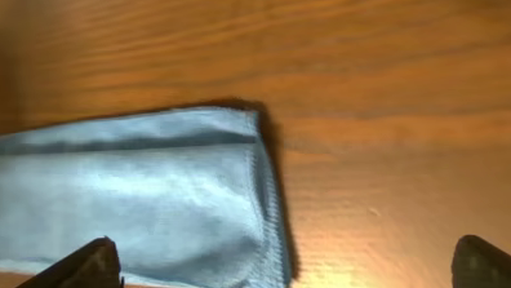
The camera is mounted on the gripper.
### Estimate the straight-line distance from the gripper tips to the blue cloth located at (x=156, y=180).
Approximately 0.207 m.

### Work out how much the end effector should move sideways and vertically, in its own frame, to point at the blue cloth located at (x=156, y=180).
Left: 0.085 m and down: 0.086 m.

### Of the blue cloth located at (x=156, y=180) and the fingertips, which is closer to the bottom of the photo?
The fingertips.

